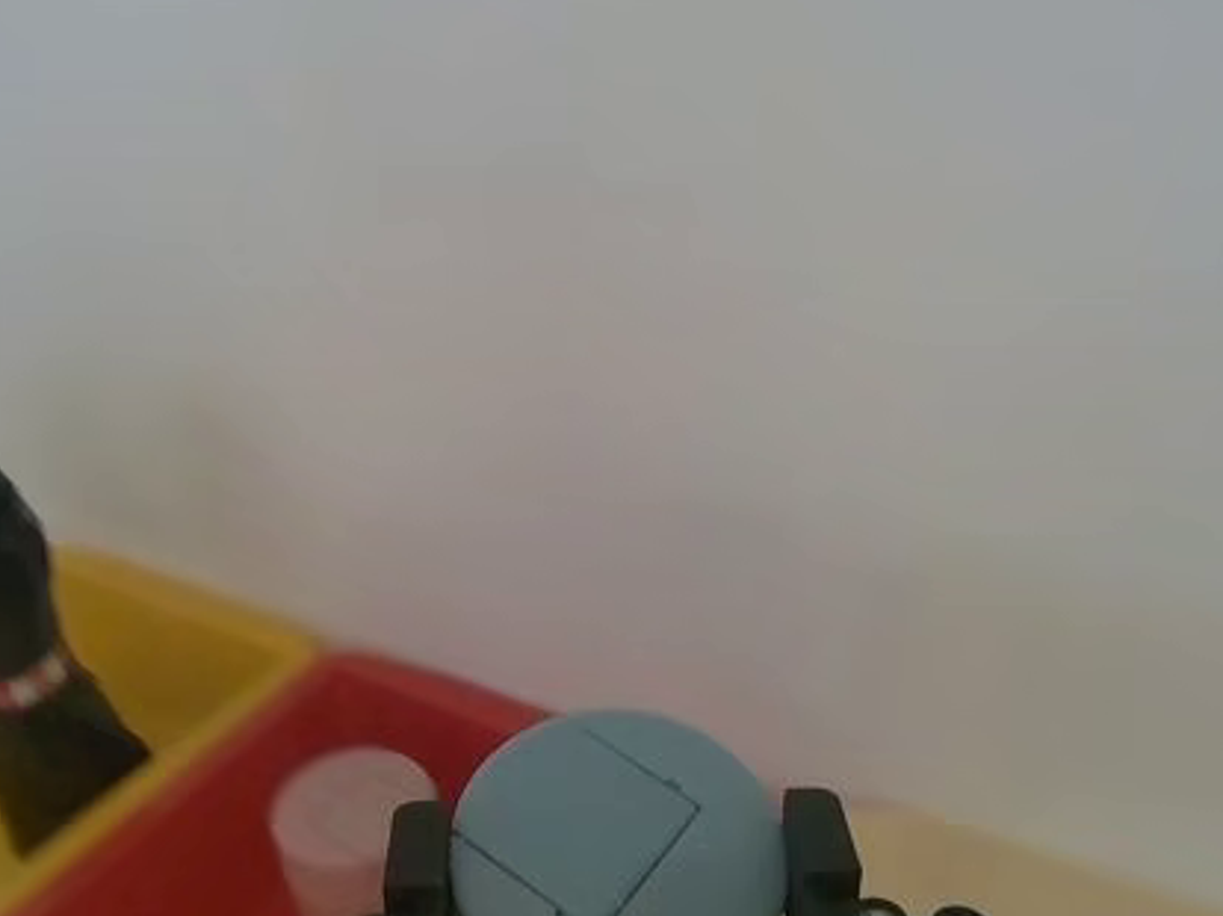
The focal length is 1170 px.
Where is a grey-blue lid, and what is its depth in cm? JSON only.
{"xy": [604, 882], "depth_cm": 16.2}
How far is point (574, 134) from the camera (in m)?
0.292
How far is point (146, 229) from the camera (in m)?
0.389
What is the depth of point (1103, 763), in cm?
30.7
